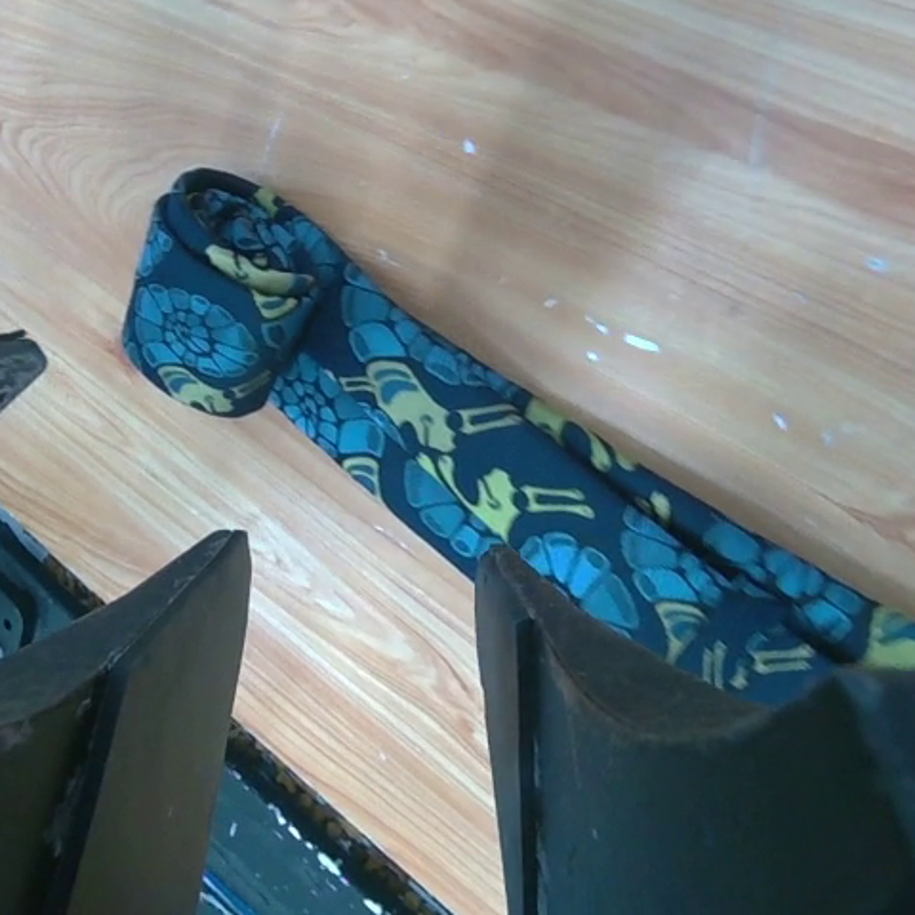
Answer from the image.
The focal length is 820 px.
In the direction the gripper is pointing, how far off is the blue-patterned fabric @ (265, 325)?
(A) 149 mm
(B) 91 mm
(B)
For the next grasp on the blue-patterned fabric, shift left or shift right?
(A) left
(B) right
(A)
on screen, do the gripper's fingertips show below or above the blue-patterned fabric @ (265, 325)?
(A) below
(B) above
(A)
